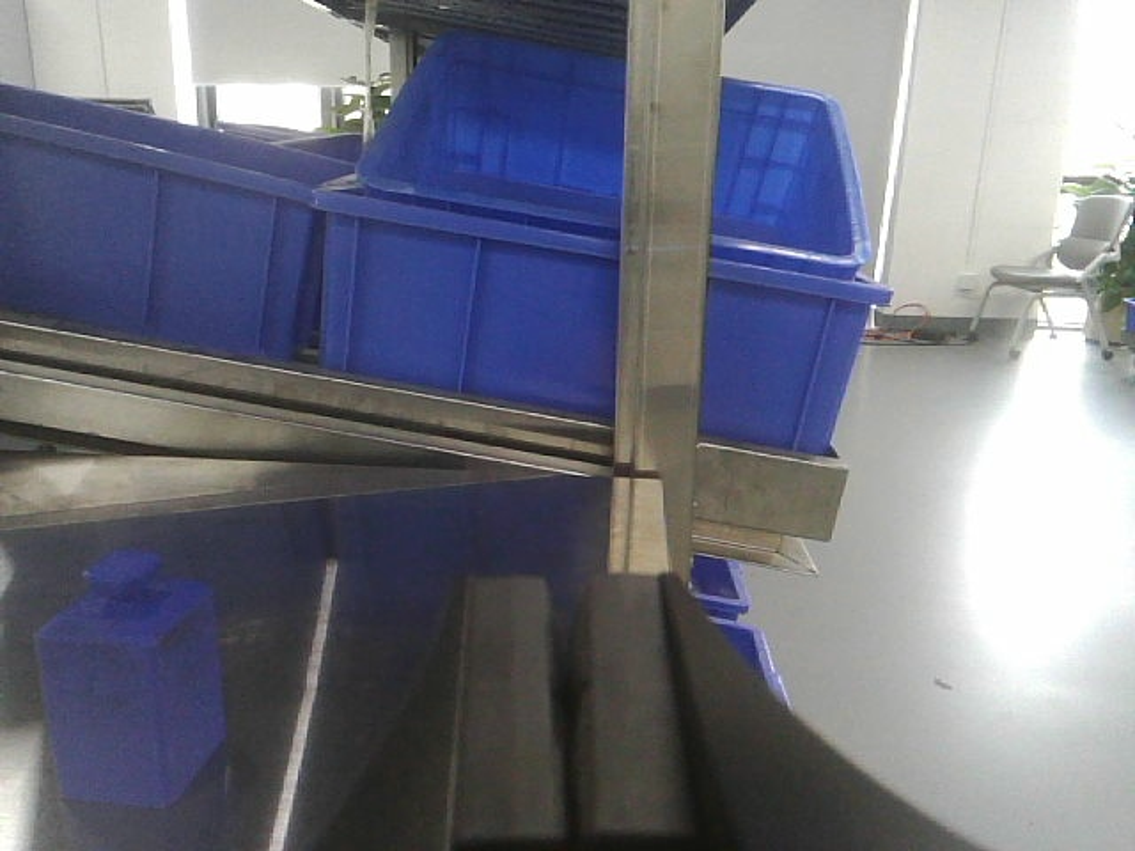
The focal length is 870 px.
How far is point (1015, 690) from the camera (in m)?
1.651
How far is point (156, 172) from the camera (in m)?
0.751
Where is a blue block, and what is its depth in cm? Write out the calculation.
Pixel: (128, 660)
Opposite edges: (119, 552), (141, 805)
Apparent size = sqrt((141 - 119)**2 + (805 - 552)**2) = 254 px
Real size ~ 9.3 cm
Depth = focal length * real size / apparent size = 870 * 9.3 / 254 = 31.9 cm
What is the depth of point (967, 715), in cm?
157.2
